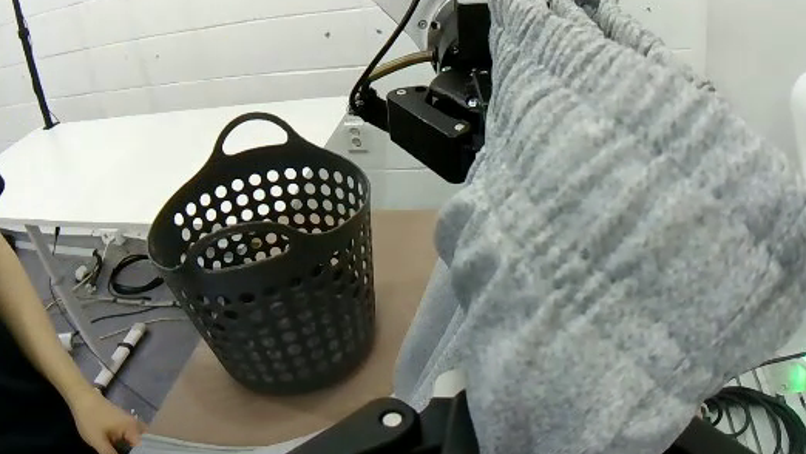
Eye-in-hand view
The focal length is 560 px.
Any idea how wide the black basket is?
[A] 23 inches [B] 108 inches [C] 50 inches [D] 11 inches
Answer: [D] 11 inches
